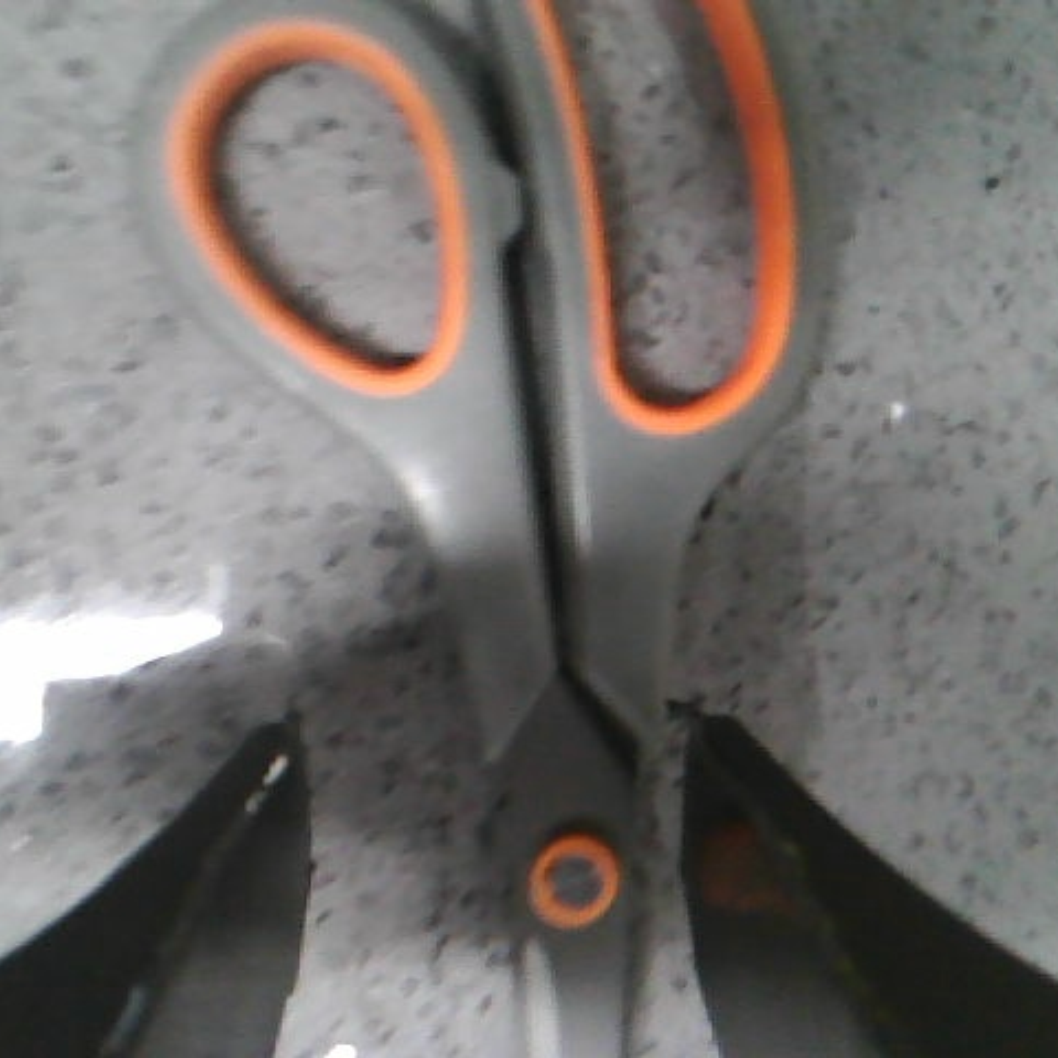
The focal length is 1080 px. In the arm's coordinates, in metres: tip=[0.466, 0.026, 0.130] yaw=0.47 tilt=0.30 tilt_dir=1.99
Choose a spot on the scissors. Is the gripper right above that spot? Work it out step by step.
Scissors: pixel (558, 486)
Where the gripper would land: (503, 761)
Error right in the picture ≈ 0.007 m
Error up in the picture ≈ 0.034 m
Picture right, in the arm's axes = (cos(yaw), sin(yaw)) = (cos(0.47), sin(0.47)) = (0.892, 0.453)
Picture up, in the arm's axes = (-sin(yaw), cos(yaw)) = (-0.453, 0.892)
Move = error right × picture right + error up × picture up = 0.007 × (0.892, 0.453) + 0.034 × (-0.453, 0.892) = (-0.009, 0.033) m
New position = tip + move = (0.466, 0.026) + (-0.009, 0.033) = (0.457, 0.059) m
Distance to move = √((-0.009)² + 0.033²) = 0.034 m
Lined up (within 0.02 m)? 0.034 ≥ 0.02, so no
